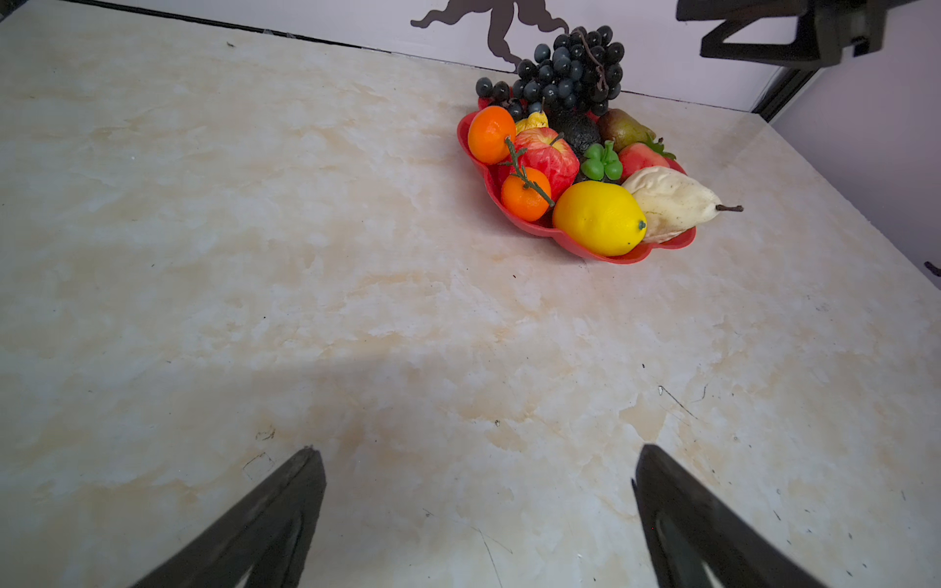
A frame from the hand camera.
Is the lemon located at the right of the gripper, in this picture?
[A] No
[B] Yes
B
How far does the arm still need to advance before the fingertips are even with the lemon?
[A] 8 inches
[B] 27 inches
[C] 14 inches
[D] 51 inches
A
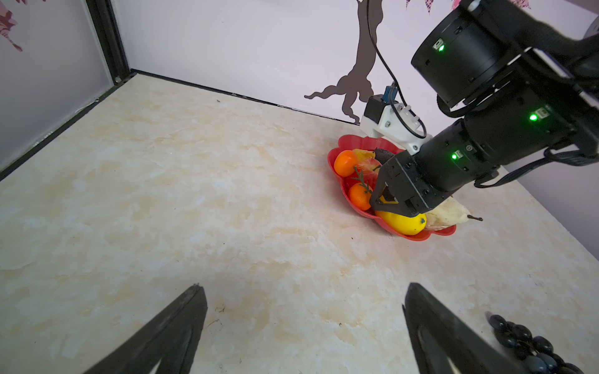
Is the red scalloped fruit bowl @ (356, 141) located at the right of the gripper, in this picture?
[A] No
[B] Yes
B
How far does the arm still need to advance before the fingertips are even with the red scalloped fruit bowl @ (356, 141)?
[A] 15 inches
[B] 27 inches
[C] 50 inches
A
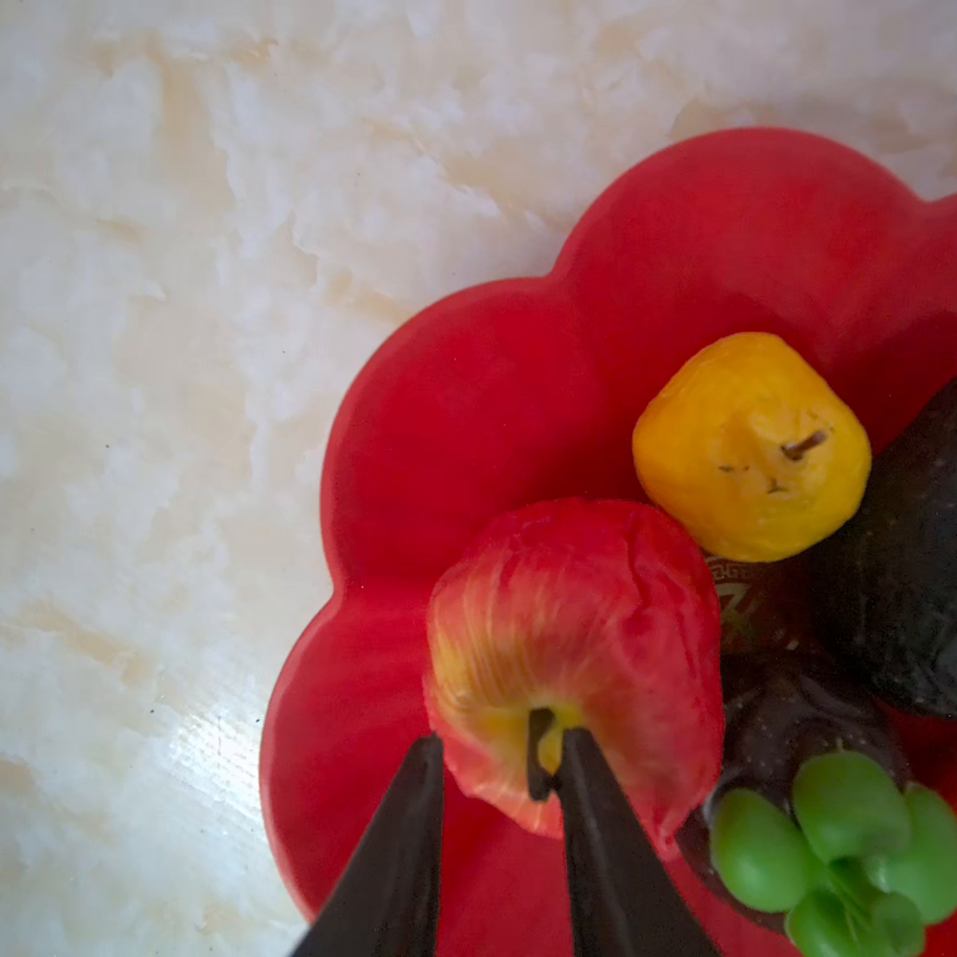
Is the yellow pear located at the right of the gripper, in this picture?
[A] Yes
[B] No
A
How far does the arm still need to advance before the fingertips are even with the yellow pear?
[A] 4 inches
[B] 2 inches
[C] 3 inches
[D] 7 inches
B
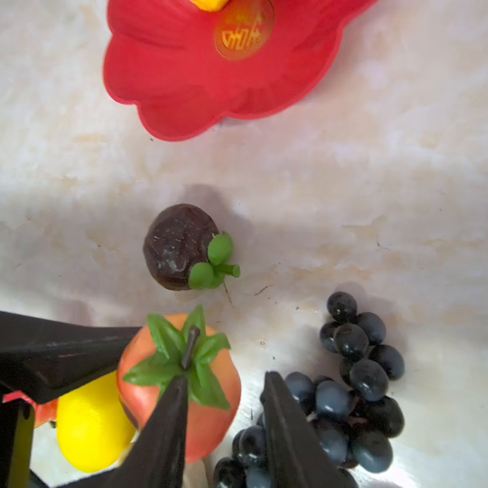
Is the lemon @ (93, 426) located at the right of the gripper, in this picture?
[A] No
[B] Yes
A
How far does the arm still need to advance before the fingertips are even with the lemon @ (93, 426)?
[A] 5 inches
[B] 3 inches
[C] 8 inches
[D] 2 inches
D
